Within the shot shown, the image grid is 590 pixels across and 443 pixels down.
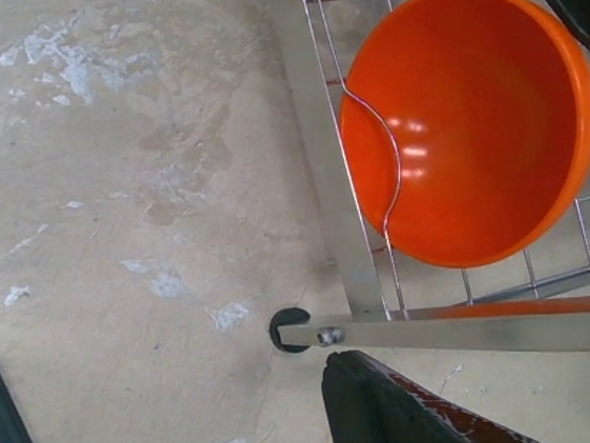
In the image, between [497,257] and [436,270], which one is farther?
[436,270]

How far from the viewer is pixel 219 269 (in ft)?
1.028

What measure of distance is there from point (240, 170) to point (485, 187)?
0.118 m

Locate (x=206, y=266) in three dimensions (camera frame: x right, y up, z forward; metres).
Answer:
(-0.046, -0.023, 0.311)

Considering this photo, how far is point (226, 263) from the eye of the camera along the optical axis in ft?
1.034

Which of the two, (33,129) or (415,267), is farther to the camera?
(415,267)

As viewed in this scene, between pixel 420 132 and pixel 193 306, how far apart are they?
13.5 centimetres

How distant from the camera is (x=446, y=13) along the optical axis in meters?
0.271

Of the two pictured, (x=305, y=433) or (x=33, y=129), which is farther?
(x=305, y=433)

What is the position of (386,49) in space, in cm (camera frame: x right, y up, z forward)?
(3.9, 7.6, 29.0)

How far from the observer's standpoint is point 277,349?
0.320 meters

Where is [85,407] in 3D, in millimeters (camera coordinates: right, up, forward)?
(-100, -89, 276)

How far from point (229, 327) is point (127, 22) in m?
0.166

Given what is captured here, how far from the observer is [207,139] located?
0.321 m

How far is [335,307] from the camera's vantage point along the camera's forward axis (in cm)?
33.6

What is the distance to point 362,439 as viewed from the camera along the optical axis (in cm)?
13.7

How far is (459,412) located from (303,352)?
220 millimetres

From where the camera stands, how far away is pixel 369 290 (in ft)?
0.898

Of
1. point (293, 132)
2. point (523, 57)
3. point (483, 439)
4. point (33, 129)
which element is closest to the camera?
point (483, 439)

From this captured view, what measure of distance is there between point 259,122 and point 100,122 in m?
0.085

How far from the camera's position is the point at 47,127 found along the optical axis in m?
0.288

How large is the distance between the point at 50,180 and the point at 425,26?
182 millimetres

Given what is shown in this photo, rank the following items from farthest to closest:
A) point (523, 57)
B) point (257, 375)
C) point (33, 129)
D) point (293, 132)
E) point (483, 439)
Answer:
point (293, 132), point (257, 375), point (33, 129), point (523, 57), point (483, 439)
